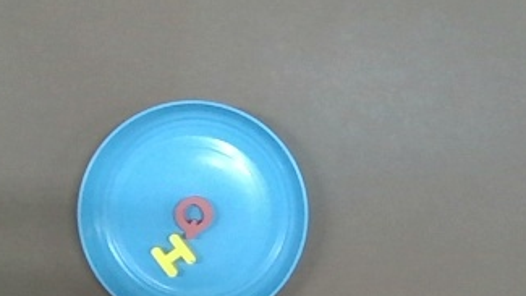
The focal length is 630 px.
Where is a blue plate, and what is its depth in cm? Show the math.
Location: (193, 191)
Endpoints: (78, 214), (308, 214)
Span in pixels = 308 - 78 = 230 px
Physical span ≈ 19.8 cm
Distance = focal length × physical span / span in pixels = 630 × 19.8 / 230 = 54.2 cm
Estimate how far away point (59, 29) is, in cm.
55.2
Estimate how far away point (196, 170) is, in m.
0.553
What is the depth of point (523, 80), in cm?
56.1
